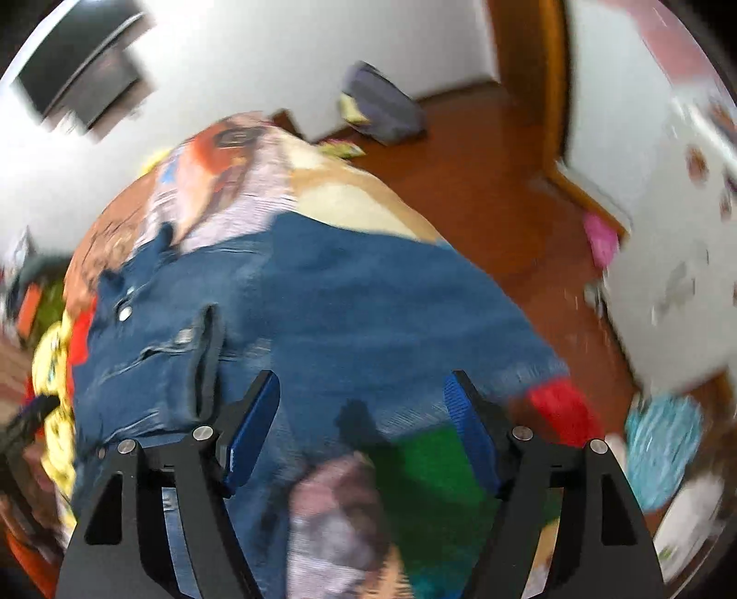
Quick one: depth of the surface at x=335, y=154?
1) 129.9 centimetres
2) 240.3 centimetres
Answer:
1)
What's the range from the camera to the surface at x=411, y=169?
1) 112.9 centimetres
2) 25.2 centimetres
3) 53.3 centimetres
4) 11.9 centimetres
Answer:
1)
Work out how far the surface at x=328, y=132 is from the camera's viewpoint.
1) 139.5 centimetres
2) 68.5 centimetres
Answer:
1)
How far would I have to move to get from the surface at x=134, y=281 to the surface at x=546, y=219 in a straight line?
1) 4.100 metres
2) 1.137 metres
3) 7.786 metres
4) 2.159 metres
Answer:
2)
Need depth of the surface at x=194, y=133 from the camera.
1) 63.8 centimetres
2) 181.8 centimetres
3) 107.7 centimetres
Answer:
3)
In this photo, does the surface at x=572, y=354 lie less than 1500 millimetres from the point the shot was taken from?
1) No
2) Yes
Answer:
2)
